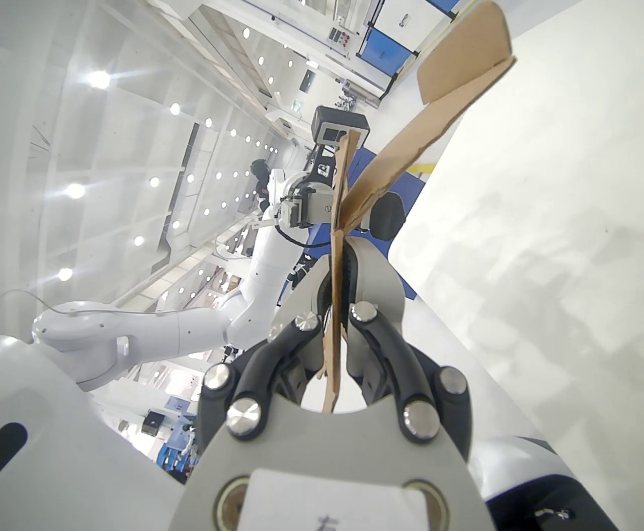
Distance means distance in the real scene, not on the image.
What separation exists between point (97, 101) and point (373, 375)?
4.676 m

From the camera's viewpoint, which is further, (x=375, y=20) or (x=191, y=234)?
(x=191, y=234)

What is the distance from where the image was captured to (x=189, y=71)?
4161 mm

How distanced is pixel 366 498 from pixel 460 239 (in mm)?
444

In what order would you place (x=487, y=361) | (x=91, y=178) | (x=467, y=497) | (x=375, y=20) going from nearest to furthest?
(x=467, y=497)
(x=487, y=361)
(x=91, y=178)
(x=375, y=20)

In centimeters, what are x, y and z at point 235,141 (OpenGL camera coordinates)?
(-256.0, 303.7, -631.7)

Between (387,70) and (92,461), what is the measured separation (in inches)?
253.22

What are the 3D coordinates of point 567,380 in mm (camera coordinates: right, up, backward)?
(215, -116, -213)

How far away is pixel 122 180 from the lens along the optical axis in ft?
12.178

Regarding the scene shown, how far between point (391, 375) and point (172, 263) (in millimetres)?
6793

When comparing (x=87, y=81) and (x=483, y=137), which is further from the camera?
(x=87, y=81)

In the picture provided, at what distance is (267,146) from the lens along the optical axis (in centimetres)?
697.7

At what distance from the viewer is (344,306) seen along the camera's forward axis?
0.115 meters

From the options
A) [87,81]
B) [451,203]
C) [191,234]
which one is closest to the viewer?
[451,203]

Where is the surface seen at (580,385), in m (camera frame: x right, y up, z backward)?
(0.218, -0.116, -0.202)

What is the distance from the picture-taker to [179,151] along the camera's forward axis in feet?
15.660

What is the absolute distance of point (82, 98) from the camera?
267.1cm

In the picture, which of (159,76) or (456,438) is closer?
(456,438)

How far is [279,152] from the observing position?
699.4cm

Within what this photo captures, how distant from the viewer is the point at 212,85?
4.874 metres

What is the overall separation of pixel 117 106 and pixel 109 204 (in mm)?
1499

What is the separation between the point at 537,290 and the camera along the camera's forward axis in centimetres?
27.4

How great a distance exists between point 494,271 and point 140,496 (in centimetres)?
49.0
